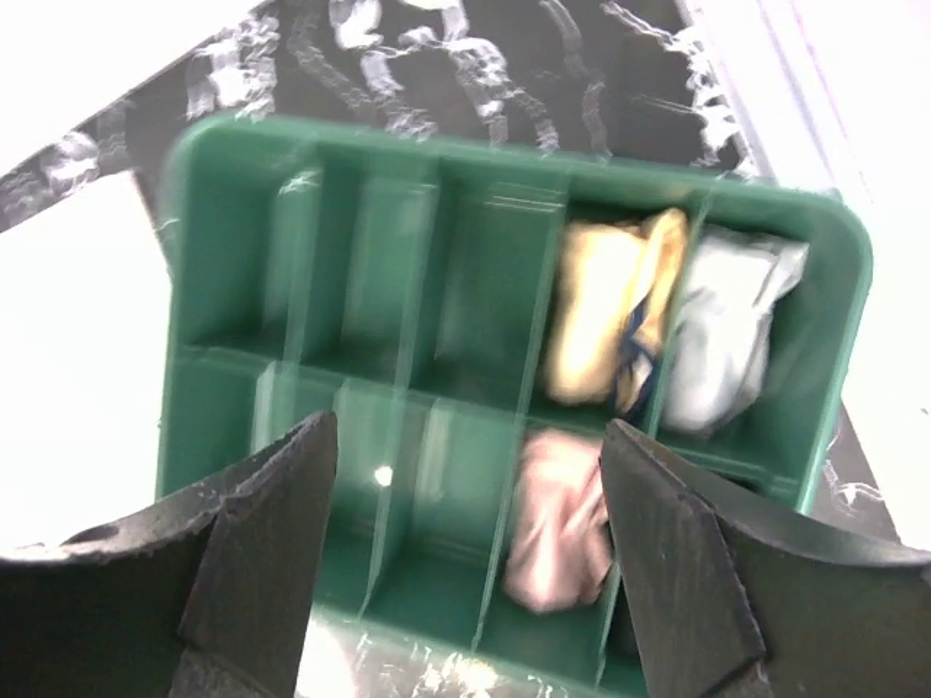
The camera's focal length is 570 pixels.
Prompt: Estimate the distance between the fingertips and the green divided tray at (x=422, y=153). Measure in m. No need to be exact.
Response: 0.15

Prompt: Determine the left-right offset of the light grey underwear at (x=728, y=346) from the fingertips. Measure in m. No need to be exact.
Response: right: 0.12

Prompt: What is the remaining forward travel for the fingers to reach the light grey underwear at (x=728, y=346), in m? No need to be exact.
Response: 0.09

